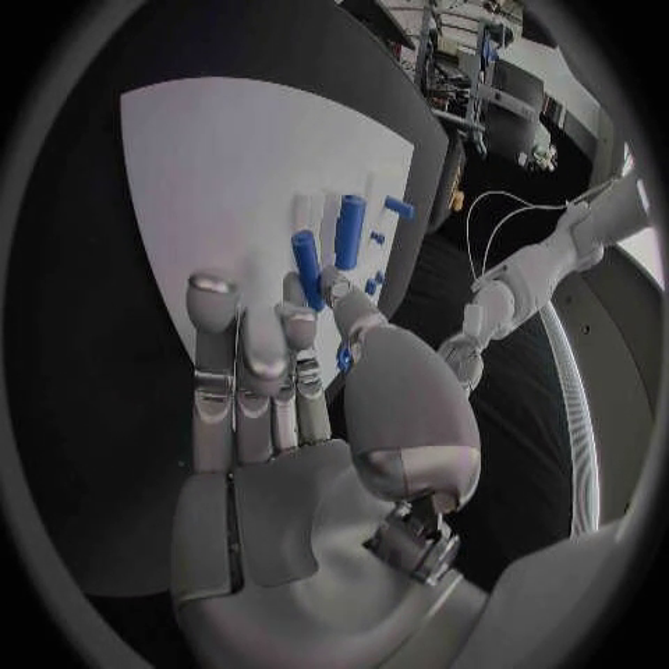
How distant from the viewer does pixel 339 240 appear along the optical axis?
0.17m

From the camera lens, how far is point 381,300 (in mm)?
483

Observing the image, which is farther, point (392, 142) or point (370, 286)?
point (370, 286)

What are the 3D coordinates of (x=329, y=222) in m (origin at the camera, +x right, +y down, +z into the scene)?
(0.001, -0.092, 0.181)

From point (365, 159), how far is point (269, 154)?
0.420 ft

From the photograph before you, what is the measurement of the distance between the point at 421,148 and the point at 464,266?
2.35 metres

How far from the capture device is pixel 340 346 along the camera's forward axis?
350 millimetres

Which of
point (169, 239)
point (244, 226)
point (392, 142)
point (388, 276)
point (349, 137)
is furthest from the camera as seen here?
point (388, 276)

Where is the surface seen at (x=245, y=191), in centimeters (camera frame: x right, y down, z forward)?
(-5.4, -7.4, 10.2)

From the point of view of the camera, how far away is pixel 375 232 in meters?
0.27

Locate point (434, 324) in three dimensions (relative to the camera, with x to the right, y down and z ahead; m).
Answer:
(0.805, -0.058, 1.298)

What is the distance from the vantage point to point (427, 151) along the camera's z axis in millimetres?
320

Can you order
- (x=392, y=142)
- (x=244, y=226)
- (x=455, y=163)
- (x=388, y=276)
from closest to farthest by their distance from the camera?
(x=244, y=226) < (x=392, y=142) < (x=388, y=276) < (x=455, y=163)

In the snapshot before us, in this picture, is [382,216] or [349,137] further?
[382,216]

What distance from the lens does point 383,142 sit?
18.6 cm

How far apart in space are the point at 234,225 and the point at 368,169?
169 millimetres

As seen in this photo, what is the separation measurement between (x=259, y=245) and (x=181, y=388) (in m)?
0.11

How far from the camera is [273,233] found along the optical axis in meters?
0.14

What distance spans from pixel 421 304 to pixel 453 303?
16.00 inches

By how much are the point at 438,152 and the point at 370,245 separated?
0.42 metres

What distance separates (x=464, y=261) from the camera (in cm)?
210.9

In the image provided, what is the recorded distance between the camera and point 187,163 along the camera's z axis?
0.216 feet

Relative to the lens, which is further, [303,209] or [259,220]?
[303,209]
